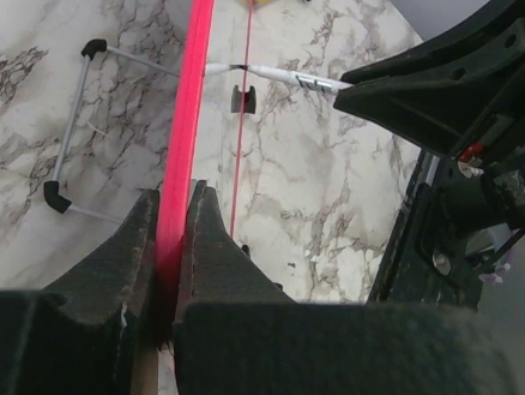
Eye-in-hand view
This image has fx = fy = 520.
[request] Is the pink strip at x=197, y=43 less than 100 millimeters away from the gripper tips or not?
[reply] Yep.
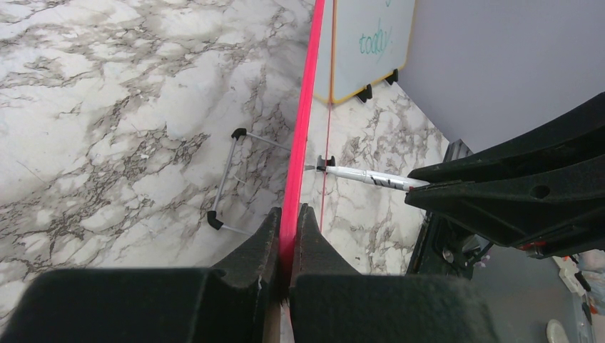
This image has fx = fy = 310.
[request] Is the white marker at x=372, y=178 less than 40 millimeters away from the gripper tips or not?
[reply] Nope.
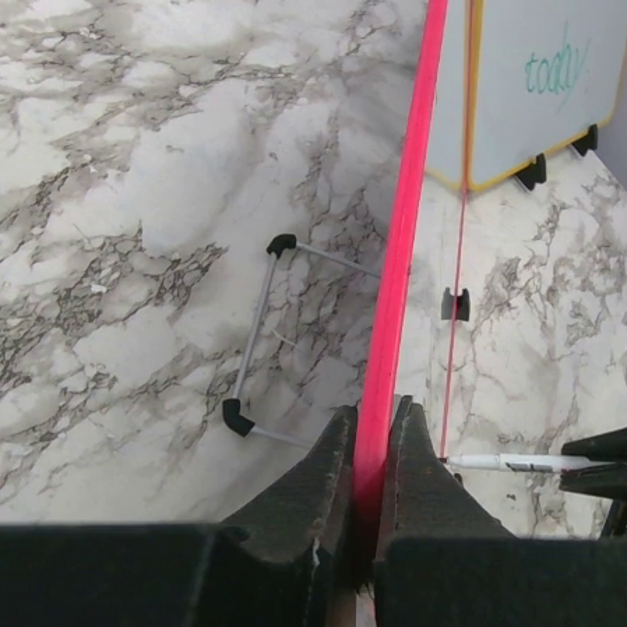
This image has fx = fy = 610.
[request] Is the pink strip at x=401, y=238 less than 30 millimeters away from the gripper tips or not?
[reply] Nope.
